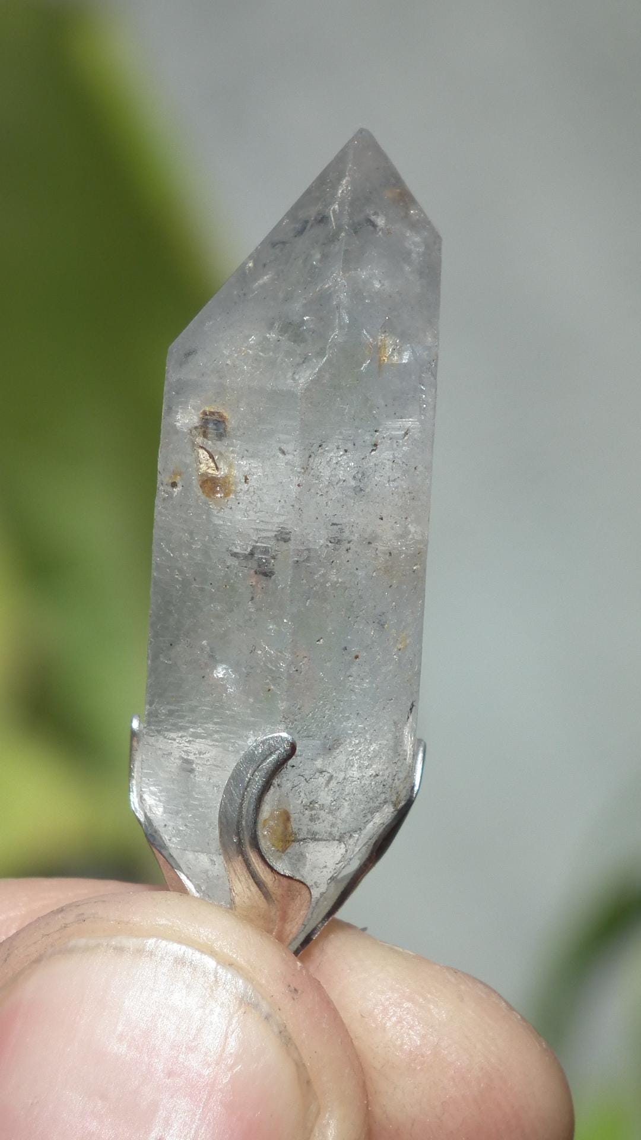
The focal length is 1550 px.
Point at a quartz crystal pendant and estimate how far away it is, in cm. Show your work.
Position in the image: (297, 557)
Edge pixels: (251, 917), (354, 136)
Apparent size = √((354 - 251)² + (917 - 136)²) = 788 px
Real size ≈ 3.8 cm
Distance = focal length × real size / apparent size = 1550 × 3.8 / 788 = 7.5 cm
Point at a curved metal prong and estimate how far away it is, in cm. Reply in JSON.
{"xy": [246, 851], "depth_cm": 7.5}
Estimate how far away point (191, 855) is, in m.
0.078
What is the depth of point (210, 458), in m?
0.075
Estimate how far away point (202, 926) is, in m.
0.075
